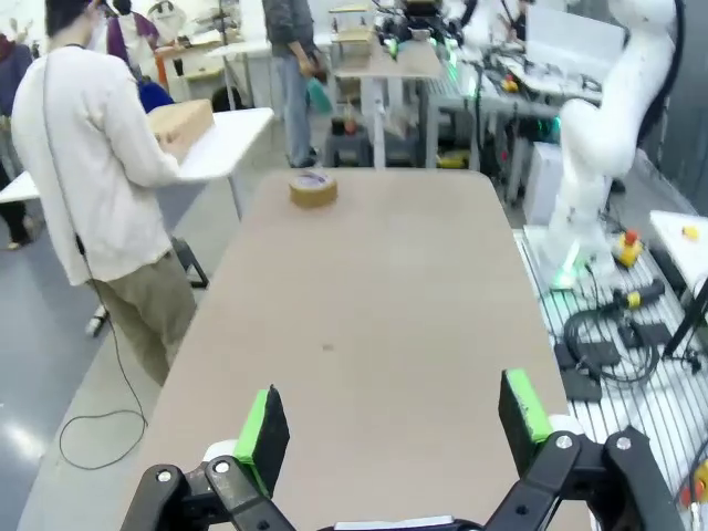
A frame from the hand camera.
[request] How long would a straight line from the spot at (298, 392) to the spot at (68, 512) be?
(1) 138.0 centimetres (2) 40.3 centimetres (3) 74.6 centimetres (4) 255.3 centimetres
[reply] 1
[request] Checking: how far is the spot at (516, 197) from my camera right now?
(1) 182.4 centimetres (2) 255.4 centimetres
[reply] 2
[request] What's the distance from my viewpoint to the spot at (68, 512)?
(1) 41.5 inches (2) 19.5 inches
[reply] 1
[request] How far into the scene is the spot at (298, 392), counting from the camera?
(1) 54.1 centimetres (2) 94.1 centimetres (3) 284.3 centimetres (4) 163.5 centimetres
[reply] 1
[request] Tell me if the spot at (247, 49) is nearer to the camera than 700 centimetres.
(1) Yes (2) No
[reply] 1
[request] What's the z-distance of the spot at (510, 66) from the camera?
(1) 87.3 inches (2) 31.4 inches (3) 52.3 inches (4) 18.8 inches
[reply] 1
